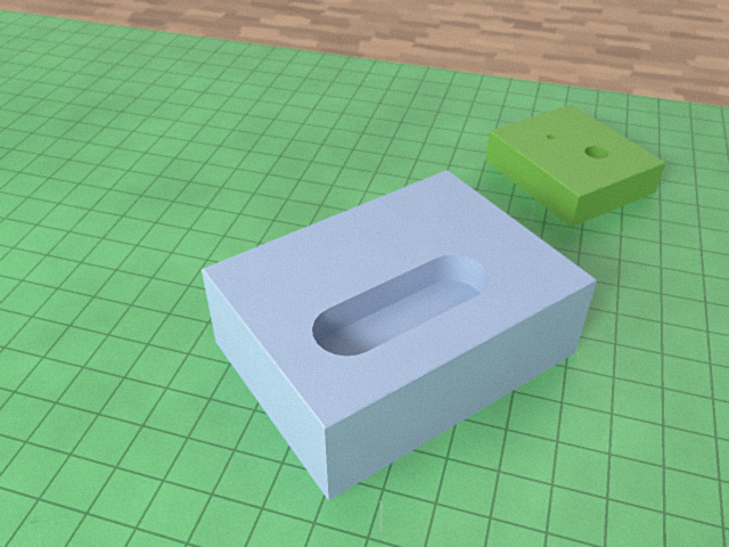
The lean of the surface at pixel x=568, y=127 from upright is 90 deg.
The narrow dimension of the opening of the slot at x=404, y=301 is 0.023 meters.
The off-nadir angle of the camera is 48 deg.
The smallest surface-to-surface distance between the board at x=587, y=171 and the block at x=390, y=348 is 0.057 meters.
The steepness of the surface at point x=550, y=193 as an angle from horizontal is 90 deg.
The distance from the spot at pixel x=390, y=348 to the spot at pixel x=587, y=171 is 0.164 meters.
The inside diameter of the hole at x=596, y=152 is 0.012 meters.
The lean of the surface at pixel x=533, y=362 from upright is 0 deg.
